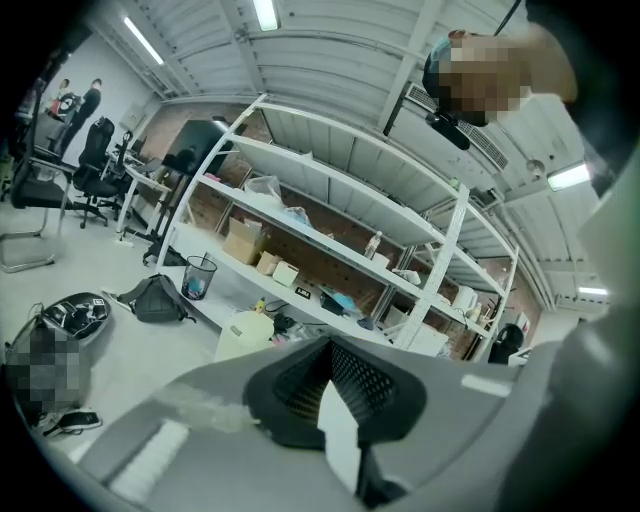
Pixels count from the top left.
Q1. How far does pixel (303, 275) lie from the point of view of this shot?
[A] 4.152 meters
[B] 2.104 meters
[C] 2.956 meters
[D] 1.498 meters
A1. [D] 1.498 meters

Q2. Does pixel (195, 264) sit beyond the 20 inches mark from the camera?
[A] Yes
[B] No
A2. [A] Yes

